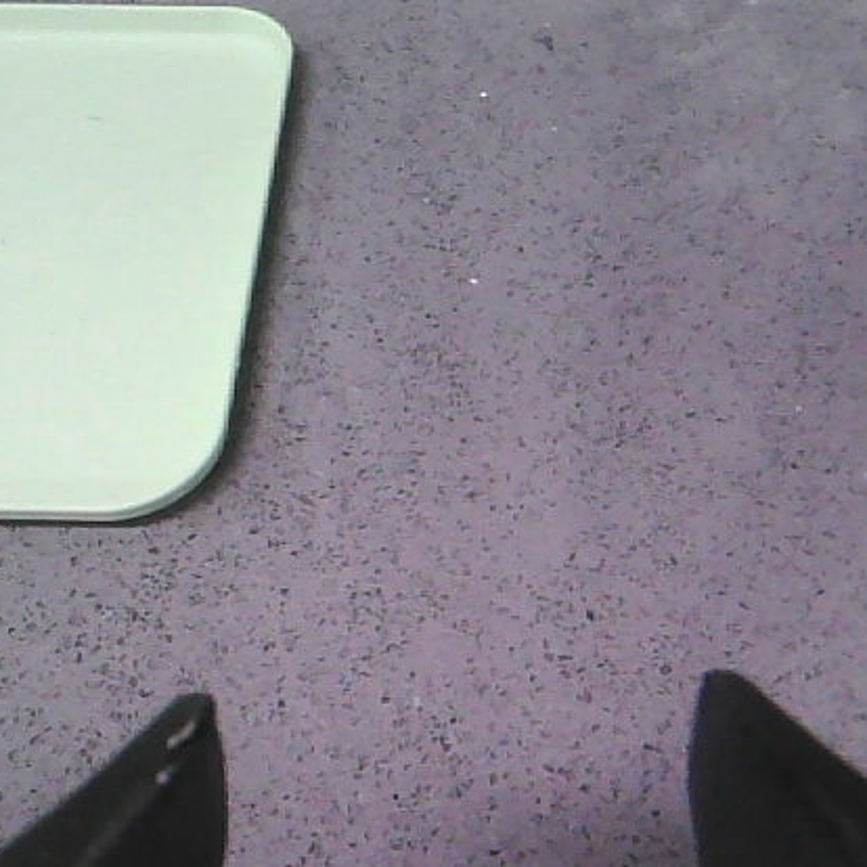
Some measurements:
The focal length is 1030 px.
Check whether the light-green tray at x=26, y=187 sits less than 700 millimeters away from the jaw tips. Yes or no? Yes
